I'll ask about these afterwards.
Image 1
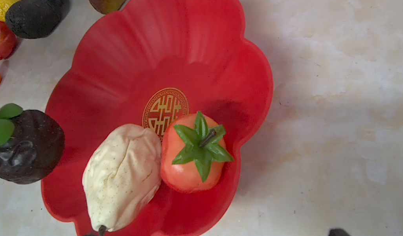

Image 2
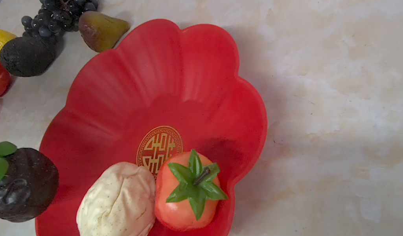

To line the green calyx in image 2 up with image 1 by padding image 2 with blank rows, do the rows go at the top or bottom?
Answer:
Bottom
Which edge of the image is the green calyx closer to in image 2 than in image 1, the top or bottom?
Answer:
Bottom
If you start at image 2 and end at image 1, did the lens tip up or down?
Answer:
Down
